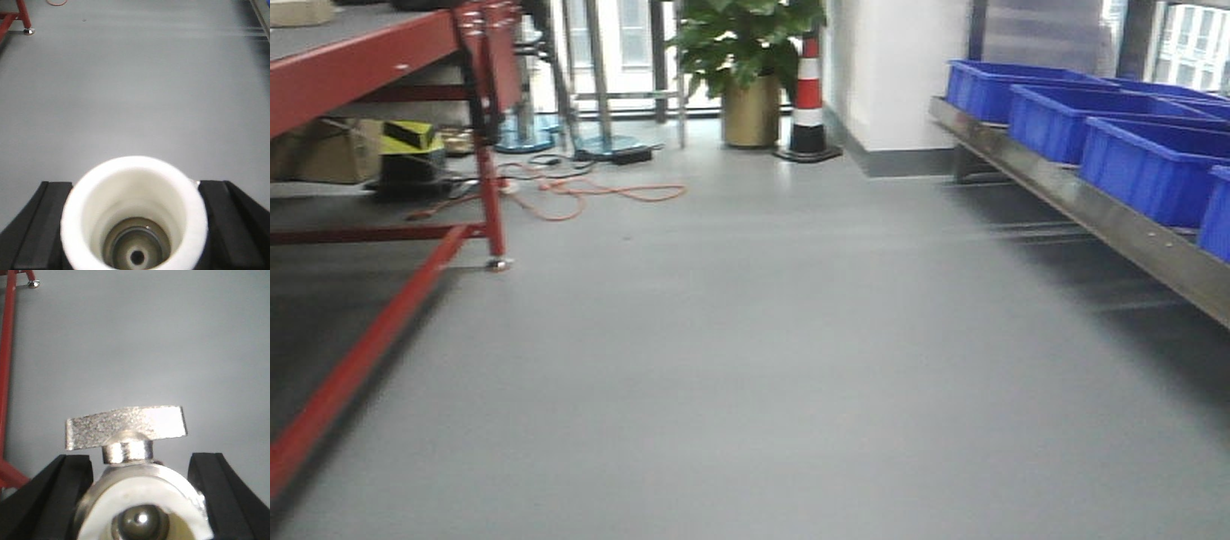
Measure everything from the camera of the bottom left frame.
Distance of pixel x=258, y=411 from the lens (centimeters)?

Close to 130.6 centimeters.

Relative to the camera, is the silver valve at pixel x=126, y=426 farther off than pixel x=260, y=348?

nope

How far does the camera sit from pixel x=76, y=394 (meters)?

I'd say 1.378 meters.

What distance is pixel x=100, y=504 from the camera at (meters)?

The camera is 0.105 meters from pixel x=100, y=504.

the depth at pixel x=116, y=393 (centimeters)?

That's 136.3 centimeters.

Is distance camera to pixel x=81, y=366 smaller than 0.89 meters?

nope

